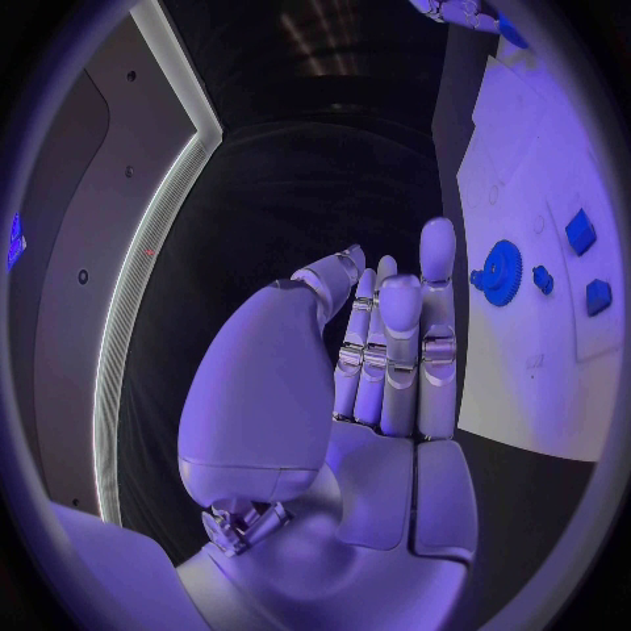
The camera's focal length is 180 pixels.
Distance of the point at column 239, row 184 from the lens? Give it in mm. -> About 879 mm from the camera.
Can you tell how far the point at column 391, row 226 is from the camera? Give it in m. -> Maybe 0.637 m.
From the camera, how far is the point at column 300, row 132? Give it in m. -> Roughly 0.891 m.
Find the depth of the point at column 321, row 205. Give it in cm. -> 72.4 cm, roughly.
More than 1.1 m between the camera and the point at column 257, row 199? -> No.
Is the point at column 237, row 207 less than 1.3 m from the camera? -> Yes.
